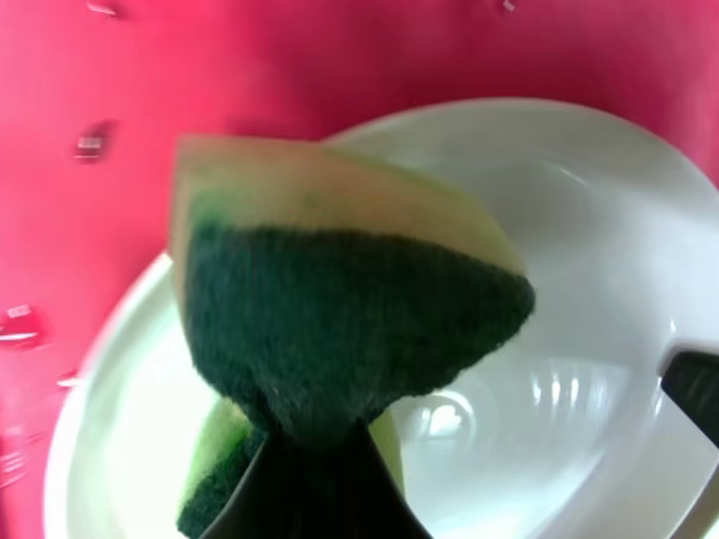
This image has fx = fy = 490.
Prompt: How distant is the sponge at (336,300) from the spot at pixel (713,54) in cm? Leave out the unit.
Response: 12.3

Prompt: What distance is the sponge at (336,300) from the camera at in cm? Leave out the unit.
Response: 7.8

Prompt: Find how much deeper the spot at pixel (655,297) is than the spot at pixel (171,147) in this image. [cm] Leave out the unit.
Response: 5.0

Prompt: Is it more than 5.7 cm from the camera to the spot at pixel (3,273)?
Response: Yes.

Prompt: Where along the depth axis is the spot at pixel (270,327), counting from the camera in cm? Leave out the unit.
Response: 7.6

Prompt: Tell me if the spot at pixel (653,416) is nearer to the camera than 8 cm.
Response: No.

